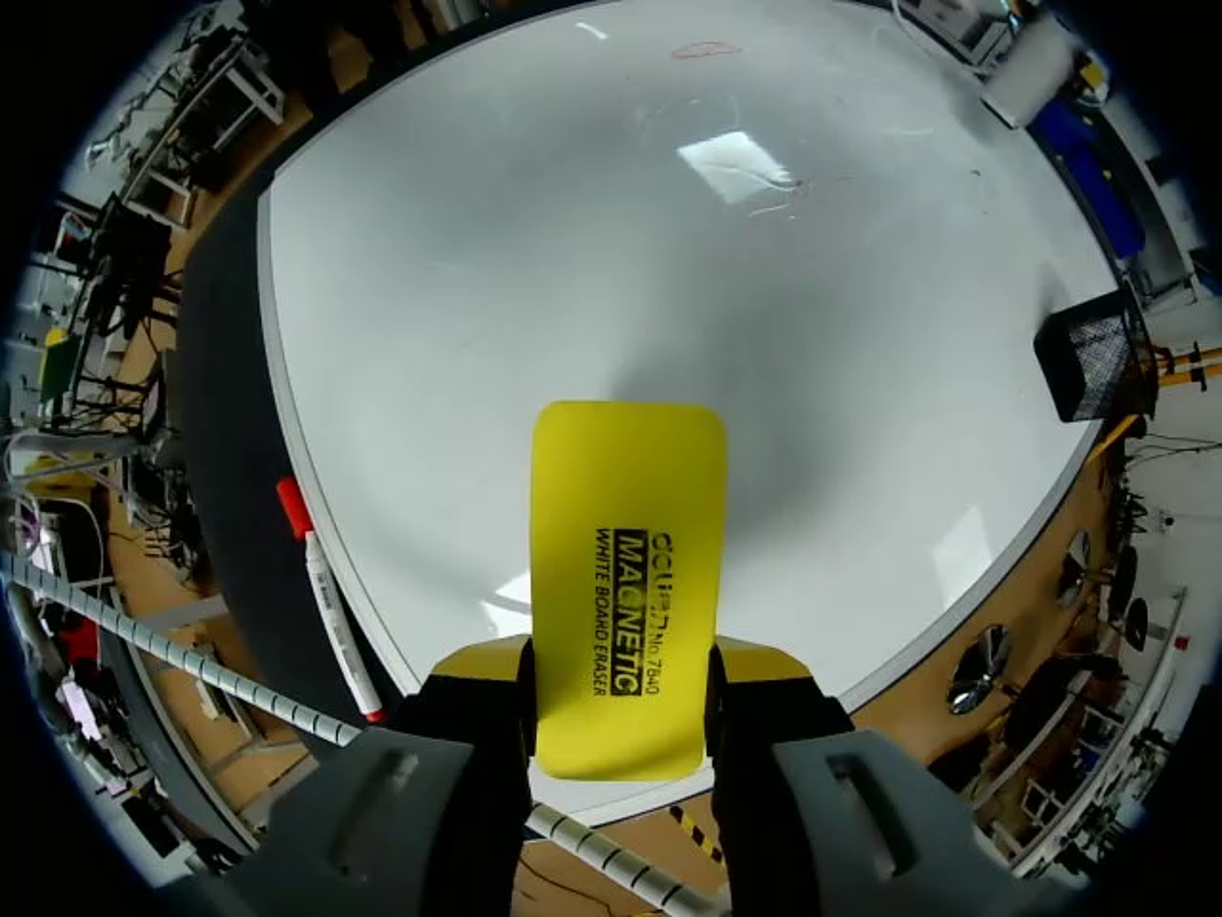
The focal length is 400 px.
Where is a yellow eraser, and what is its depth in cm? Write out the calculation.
Position in the image: (625, 476)
Opposite edges: (531, 591), (716, 591)
Size in pixels = 716 − 531 = 185 px
Real size ≈ 4.3 cm
Distance = focal length × real size ÷ size in pixels = 400 × 4.3 ÷ 185 = 9.3 cm
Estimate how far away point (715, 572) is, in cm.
9.0
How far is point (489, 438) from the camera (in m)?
0.180
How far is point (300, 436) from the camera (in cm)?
18.5
